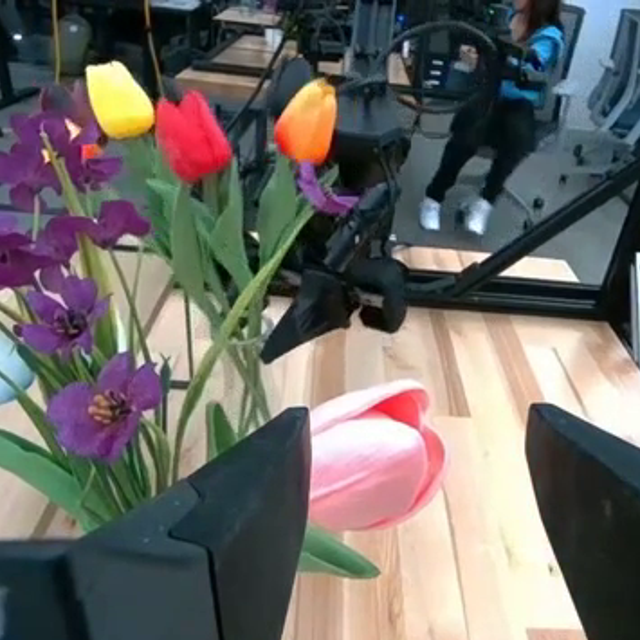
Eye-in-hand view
finger-to-pink tulip at x=368, y=471 gap: 4 cm
